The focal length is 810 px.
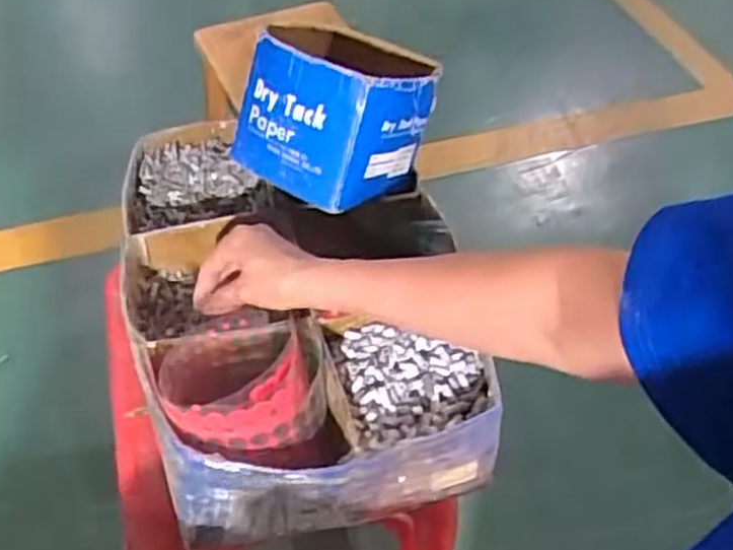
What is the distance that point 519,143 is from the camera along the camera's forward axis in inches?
66.26

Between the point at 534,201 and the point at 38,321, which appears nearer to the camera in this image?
the point at 38,321

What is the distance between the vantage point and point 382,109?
64.4 cm

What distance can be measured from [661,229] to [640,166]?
4.333 feet

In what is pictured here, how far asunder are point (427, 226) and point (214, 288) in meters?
0.19

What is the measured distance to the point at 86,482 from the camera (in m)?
1.16

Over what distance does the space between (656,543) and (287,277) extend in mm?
775

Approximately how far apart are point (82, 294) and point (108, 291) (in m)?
0.59

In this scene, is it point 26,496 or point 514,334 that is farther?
point 26,496

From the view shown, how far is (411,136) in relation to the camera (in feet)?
2.28

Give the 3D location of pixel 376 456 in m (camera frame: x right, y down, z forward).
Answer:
(0.007, 0.128, 0.572)

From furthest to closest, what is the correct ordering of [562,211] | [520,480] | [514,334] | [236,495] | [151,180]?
[562,211] → [520,480] → [151,180] → [236,495] → [514,334]

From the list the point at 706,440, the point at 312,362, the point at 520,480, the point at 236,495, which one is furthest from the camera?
the point at 520,480

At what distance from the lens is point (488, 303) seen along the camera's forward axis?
0.50m

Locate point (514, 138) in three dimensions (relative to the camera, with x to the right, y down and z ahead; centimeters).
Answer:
(30.7, -28.4, 168.1)

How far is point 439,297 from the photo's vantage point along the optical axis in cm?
52.3

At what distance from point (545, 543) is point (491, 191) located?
71.4cm

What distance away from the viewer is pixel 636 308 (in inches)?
15.29

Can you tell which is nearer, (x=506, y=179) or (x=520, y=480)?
(x=520, y=480)

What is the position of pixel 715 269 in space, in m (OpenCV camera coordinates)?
(0.150, -0.002, 0.351)

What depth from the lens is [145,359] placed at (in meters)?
0.61

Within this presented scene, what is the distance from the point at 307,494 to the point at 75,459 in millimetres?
713

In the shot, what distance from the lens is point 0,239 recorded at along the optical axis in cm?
141.6
